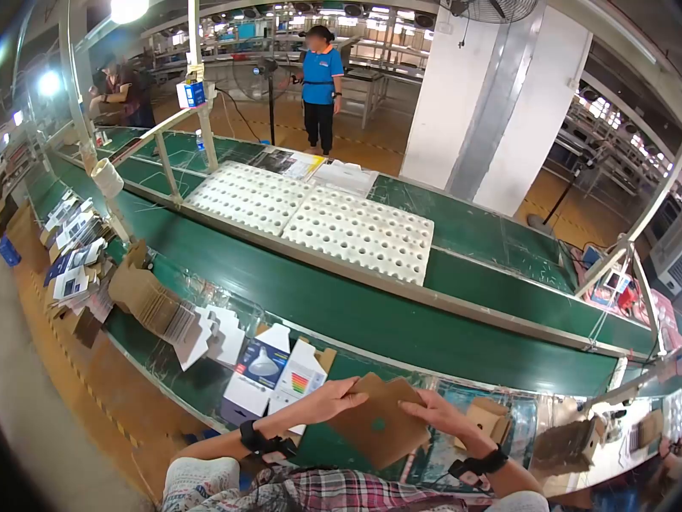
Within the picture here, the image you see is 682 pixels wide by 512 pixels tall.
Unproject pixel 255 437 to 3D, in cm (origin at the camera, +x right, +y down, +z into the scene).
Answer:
(-12.5, 25.9, 29.5)

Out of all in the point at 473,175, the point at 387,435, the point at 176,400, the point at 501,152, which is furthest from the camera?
the point at 473,175

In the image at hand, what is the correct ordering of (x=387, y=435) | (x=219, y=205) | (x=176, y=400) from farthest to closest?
(x=219, y=205)
(x=176, y=400)
(x=387, y=435)

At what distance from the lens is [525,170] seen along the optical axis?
1.775 meters

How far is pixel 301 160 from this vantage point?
1.350 metres

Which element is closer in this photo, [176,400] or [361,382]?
[361,382]

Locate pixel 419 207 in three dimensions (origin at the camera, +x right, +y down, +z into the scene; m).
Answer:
(0.365, -0.227, 1.179)

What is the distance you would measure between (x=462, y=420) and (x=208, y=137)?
1.348 meters

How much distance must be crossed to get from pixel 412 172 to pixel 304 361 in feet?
6.814

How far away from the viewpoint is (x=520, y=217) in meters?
2.255

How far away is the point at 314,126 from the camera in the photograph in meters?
2.324

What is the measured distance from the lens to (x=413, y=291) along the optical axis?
799mm

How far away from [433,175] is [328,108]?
1158mm

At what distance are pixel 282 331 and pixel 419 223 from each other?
69.3 cm

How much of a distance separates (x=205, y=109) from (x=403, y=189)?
1024 mm

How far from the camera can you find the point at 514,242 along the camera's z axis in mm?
1091

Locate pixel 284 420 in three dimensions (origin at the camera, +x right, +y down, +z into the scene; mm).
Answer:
(-80, 226, 304)

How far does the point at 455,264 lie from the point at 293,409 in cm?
87.4

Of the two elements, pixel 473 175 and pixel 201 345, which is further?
pixel 473 175

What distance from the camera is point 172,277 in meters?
0.845

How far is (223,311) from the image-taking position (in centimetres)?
76.8

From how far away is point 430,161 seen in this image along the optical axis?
6.944 ft
